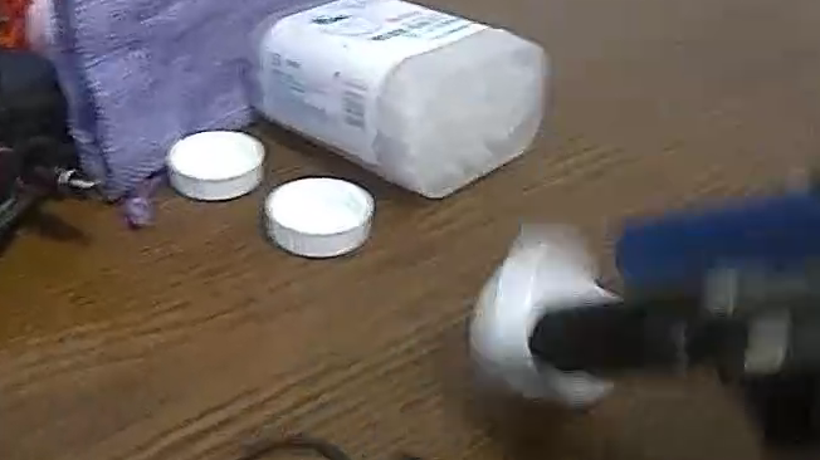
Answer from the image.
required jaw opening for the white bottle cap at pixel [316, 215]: 0.031 metres
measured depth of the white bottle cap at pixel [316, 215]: 0.273 metres
